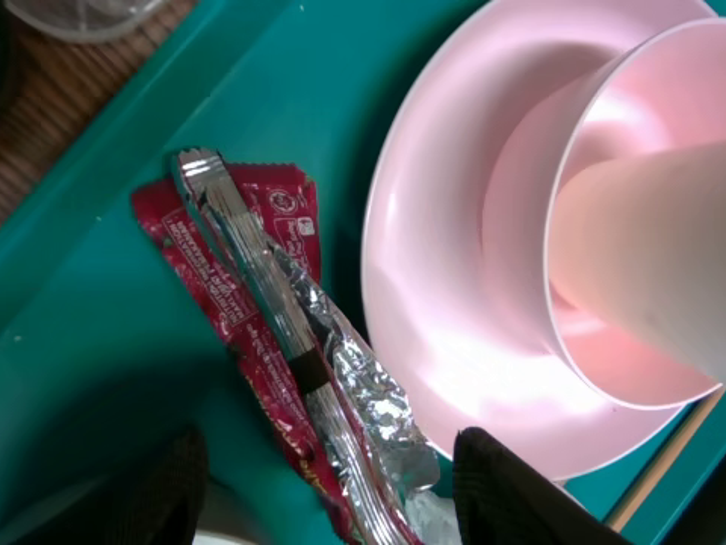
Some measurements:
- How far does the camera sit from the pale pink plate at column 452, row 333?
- 184 millimetres.
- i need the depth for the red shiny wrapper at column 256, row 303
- 136 millimetres.
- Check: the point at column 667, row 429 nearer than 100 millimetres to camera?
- No.
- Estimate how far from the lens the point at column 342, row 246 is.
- 169 millimetres.
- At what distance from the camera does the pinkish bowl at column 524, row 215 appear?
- 151 millimetres.
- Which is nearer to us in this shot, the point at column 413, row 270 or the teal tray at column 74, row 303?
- The teal tray at column 74, row 303.
